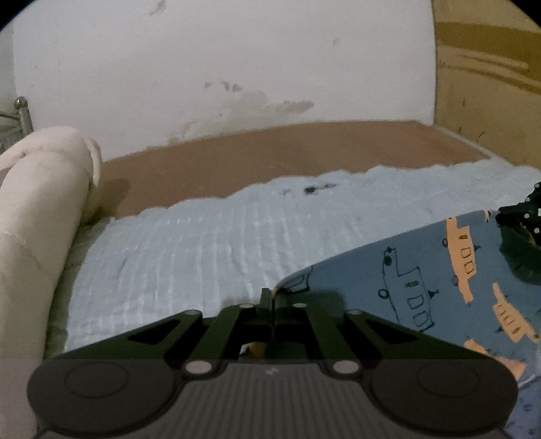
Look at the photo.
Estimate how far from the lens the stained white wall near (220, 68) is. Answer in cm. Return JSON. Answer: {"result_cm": 92.6}
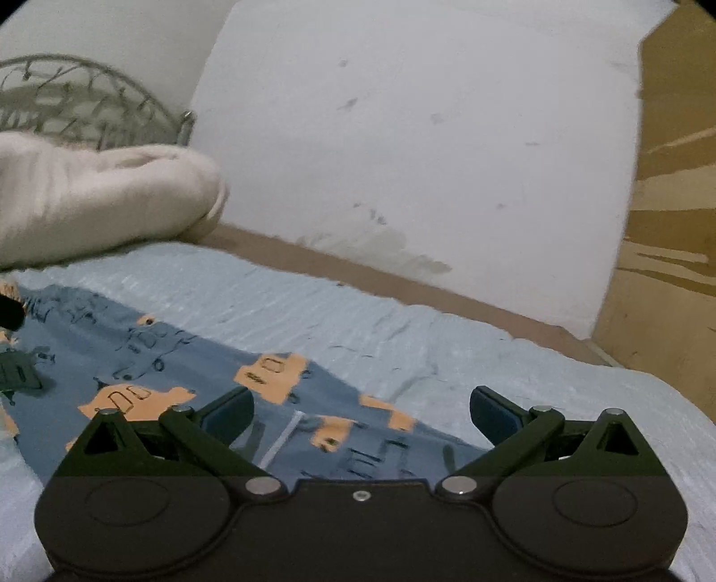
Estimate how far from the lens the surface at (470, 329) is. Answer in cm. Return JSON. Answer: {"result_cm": 53.9}
